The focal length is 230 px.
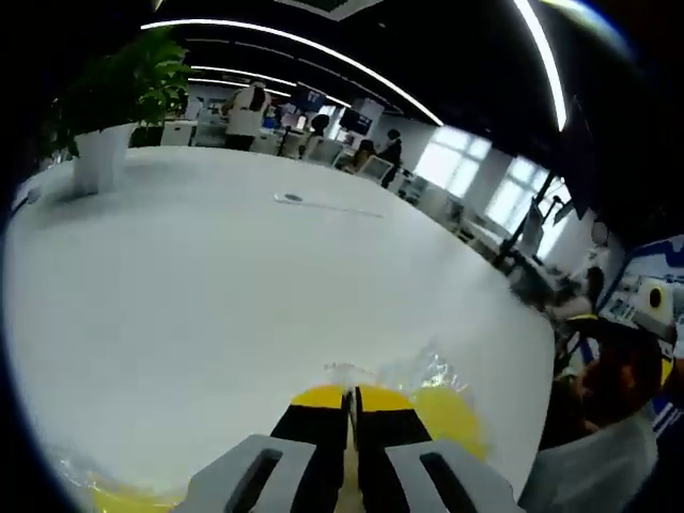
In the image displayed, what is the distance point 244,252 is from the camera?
0.785ft

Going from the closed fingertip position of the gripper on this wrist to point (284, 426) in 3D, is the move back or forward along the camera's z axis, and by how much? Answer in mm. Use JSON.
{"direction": "back", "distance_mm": 59}

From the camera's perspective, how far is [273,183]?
0.487 metres

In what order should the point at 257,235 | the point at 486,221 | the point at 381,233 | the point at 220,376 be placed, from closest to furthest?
1. the point at 220,376
2. the point at 257,235
3. the point at 381,233
4. the point at 486,221

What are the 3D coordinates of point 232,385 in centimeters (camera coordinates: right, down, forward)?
(-8.0, 7.1, 12.3)

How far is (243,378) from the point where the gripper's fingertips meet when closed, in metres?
0.075

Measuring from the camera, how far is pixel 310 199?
1.581 ft

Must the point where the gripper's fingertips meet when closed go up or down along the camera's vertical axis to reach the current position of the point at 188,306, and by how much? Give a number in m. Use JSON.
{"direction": "up", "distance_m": 0.027}

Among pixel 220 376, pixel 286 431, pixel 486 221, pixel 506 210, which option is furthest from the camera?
pixel 486 221

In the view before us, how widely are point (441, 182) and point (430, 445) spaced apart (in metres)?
5.354

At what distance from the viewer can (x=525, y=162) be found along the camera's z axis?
309.4 centimetres

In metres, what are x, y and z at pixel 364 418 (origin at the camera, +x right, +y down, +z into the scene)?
(0.004, 0.053, 0.074)

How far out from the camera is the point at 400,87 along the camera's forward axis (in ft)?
10.496

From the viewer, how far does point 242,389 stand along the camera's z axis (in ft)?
0.406

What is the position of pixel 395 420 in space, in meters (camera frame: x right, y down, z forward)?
(0.016, 0.053, 0.072)

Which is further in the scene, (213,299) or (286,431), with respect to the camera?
(213,299)

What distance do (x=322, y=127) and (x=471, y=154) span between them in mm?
3565

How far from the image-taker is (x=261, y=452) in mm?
47

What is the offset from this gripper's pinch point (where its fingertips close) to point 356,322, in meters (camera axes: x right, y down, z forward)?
(0.006, -0.006, 0.100)

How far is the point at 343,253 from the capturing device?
33.3 centimetres

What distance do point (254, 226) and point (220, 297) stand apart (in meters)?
0.153

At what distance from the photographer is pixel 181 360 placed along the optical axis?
0.377ft

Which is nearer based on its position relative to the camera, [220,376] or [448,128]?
[220,376]

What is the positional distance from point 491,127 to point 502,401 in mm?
5048

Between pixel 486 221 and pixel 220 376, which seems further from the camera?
pixel 486 221

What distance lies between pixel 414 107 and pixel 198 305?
20.439 ft

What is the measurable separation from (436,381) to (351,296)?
0.131 meters
